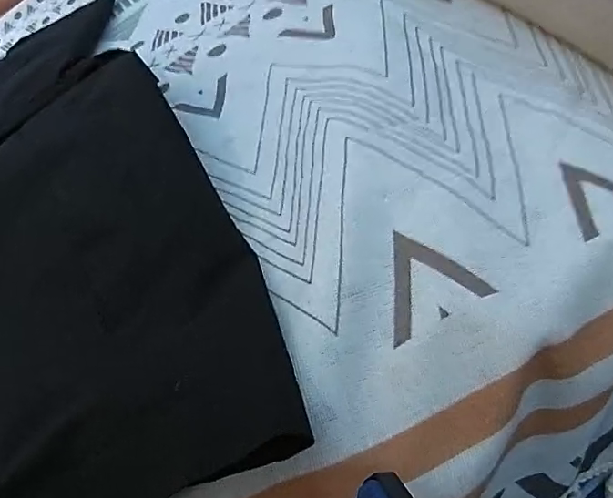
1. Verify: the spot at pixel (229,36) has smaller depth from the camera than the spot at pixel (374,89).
no
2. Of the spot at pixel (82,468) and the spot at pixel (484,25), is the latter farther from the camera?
yes
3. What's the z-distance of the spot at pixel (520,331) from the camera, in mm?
178 mm
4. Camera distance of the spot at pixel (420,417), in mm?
176 mm
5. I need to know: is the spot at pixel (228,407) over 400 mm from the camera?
no
